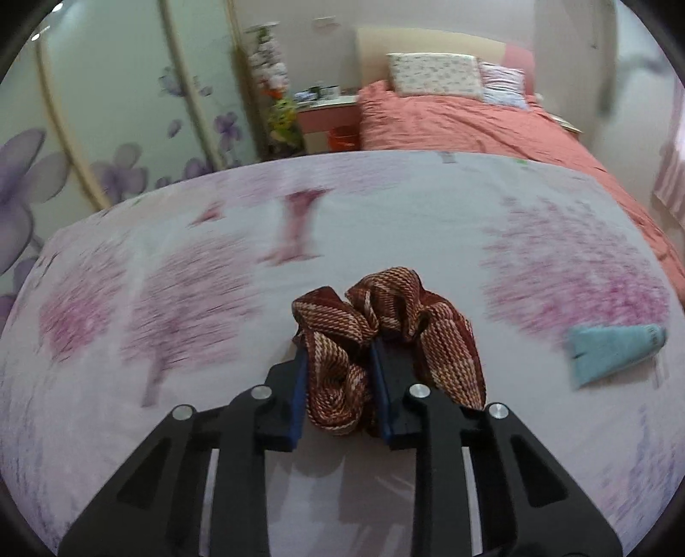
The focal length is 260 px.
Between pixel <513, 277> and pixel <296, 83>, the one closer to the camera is pixel <513, 277>.
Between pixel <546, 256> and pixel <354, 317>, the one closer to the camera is pixel <354, 317>.
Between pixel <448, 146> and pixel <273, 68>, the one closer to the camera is pixel <448, 146>.
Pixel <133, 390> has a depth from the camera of 0.126 m.
